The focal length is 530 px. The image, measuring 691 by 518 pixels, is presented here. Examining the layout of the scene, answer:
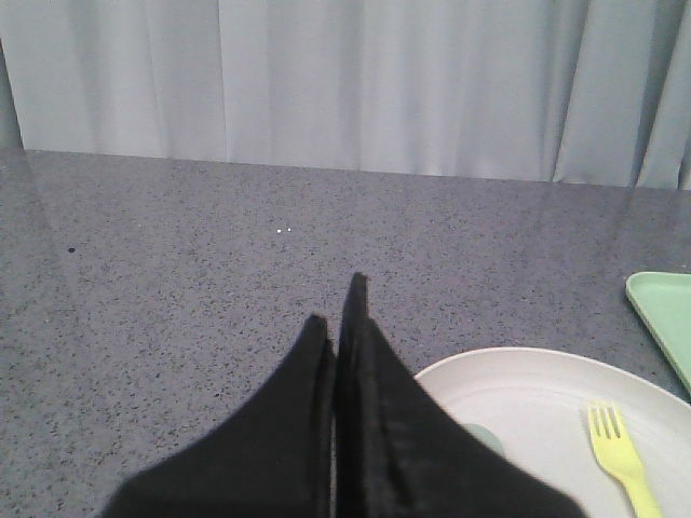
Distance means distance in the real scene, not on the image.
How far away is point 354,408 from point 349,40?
24.75 inches

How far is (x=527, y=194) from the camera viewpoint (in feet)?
2.255

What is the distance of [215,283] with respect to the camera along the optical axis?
0.490 m

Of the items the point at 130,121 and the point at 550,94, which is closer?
the point at 550,94

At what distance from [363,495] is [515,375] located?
34.1 cm

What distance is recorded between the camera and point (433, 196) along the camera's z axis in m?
0.675

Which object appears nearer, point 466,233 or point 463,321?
point 463,321

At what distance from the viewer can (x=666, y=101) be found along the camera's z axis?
0.656 m

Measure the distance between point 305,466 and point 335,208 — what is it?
1.887 feet

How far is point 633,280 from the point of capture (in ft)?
1.639

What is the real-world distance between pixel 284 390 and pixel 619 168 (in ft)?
2.402

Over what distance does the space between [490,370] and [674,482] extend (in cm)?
12.4

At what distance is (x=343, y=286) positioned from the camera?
0.493 m

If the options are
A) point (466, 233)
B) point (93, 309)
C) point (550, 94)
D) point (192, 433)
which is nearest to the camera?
point (192, 433)

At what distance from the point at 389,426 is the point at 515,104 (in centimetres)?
66.8

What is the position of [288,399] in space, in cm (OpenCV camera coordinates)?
(-0.9, 2.5, 8.0)

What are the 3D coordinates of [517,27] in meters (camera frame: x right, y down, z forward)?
(0.203, -0.246, 0.633)

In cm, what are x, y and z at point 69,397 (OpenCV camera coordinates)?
(-19.0, 11.1, 36.6)

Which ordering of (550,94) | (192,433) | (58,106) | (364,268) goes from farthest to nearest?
(58,106) > (550,94) > (364,268) > (192,433)

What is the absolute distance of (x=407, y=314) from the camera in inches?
18.13

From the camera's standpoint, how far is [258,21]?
2.148ft

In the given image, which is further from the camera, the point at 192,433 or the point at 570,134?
the point at 570,134

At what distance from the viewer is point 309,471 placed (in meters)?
0.061
